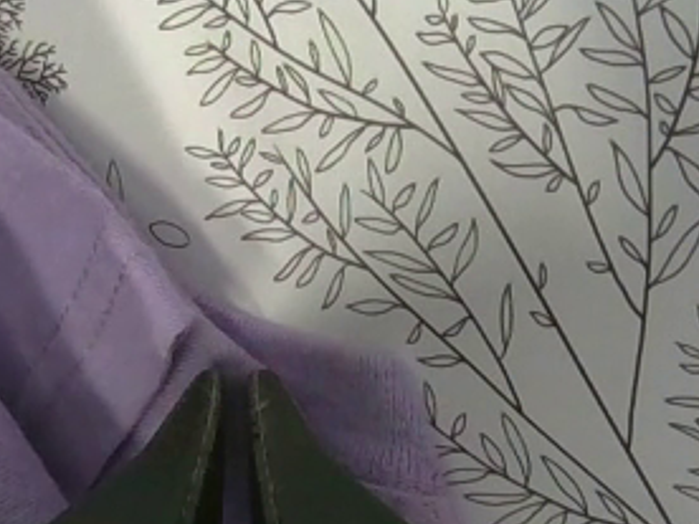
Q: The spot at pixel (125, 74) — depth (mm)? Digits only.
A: 152
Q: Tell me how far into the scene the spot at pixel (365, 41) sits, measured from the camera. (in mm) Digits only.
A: 137
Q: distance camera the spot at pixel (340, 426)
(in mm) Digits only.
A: 149
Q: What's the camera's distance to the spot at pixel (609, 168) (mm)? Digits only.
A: 129
